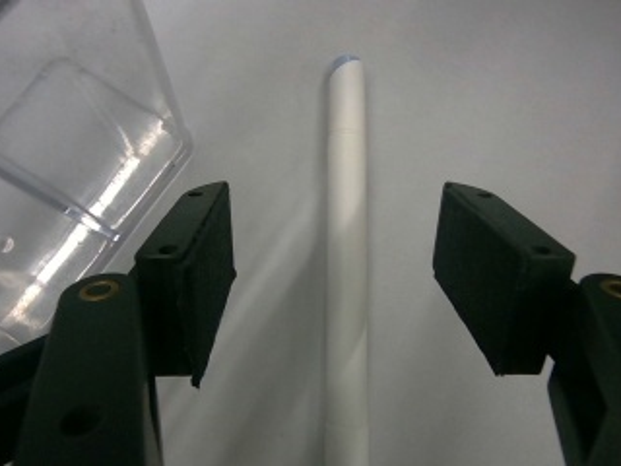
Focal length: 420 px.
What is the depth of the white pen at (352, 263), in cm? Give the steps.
Actual size ≈ 1.2 cm
Endpoints: (328, 263), (367, 263)
Size in the image = 367 − 328 = 39 px
Depth = focal length × actual size ÷ size in the image = 420 × 1.2 ÷ 39 = 12.9 cm
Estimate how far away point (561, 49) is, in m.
0.166
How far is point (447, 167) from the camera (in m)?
0.152
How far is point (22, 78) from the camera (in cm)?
6.3
